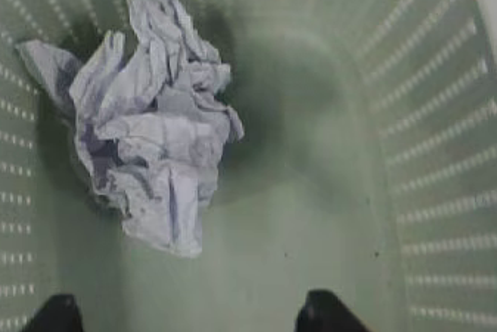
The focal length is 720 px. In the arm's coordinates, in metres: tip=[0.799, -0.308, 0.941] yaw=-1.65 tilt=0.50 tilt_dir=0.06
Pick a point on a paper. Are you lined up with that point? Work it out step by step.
Paper: at (148, 139)
Where the gripper would land: (208, 260)
Error right in the image ~ -0.016 m
Error up in the image ~ 0.039 m
Image right, in the arm's axes = (cos(yaw), sin(yaw)) = (cos(-1.65), sin(-1.65)) = (-0.079, -0.997)
Image up, in the arm's axes = (-sin(yaw), cos(yaw)) = (0.997, -0.079)
Move = error right * image right + error up * image up = -0.016 * (-0.079, -0.997) + 0.039 * (0.997, -0.079) = (0.040, 0.013) m
New position = tip + move = (0.799, -0.308) + (0.040, 0.013) = (0.839, -0.295) m
Distance to move = sqrt(0.040**2 + 0.013**2) = 0.042 m
Lined up (within 0.02 m)? 0.042 >= 0.02, so no
